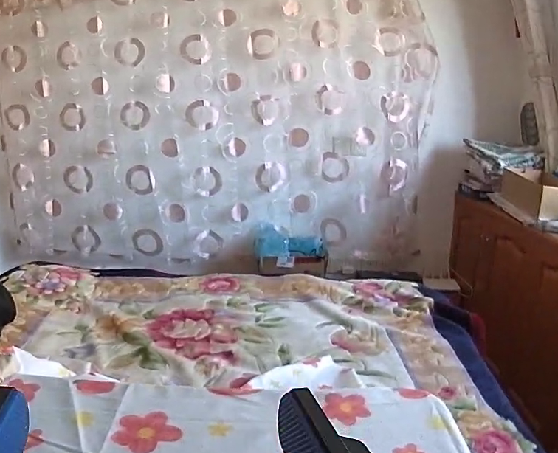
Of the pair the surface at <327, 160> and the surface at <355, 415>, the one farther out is the surface at <327, 160>.
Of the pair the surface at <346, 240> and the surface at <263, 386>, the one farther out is the surface at <346, 240>.
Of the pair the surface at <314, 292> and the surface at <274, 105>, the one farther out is the surface at <274, 105>.
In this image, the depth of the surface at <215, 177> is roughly 2.17 m.
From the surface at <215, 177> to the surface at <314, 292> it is 0.90 m.
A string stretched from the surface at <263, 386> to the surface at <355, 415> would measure 0.49 m.
